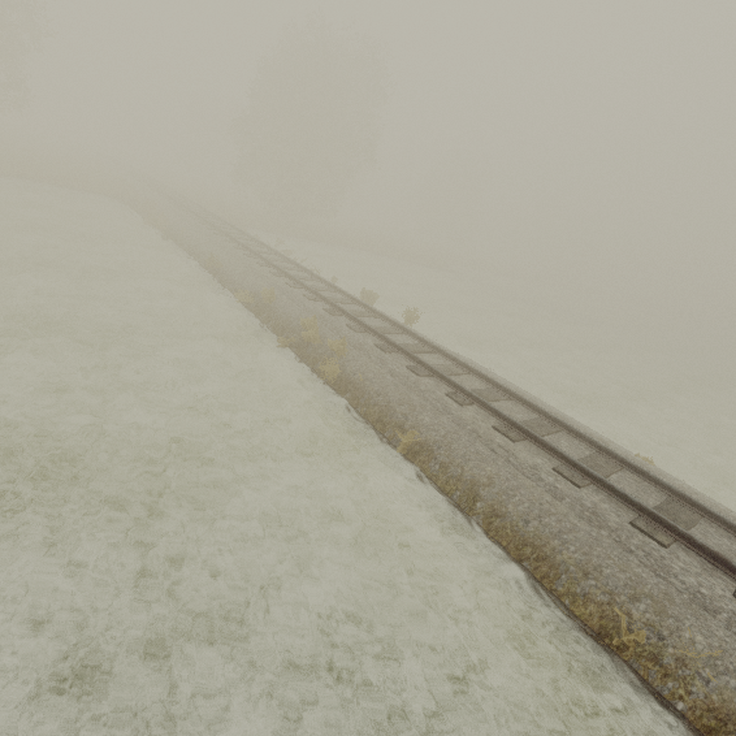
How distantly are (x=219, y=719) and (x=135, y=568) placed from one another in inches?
80.5

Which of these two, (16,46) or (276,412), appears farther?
(16,46)

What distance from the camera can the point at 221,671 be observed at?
4486mm

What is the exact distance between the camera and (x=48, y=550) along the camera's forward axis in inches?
201

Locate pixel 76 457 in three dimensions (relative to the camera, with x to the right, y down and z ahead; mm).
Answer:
(-4670, 1411, 6589)

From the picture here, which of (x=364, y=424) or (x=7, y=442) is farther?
(x=364, y=424)

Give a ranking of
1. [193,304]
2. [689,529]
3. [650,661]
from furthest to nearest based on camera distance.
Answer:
[193,304] > [689,529] > [650,661]

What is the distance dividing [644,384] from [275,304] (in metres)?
19.9

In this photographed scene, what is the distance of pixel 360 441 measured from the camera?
9026 mm

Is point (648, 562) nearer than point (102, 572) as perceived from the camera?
No

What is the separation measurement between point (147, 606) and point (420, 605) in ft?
11.5

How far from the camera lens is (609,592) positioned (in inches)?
229

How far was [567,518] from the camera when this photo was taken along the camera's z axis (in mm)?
6870

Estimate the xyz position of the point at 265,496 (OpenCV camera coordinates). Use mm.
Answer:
(-1721, 2137, 7018)

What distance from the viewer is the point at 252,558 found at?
5.85 m

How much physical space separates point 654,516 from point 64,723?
323 inches

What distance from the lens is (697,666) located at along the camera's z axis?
16.8 feet

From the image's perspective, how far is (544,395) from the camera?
16047mm

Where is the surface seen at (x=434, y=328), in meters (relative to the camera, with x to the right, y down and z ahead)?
(3.38, -2.05, 21.14)

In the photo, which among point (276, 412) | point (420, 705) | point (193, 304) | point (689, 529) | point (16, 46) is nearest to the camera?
point (420, 705)

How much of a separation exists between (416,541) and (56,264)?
15341mm

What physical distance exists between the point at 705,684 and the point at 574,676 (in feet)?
4.57
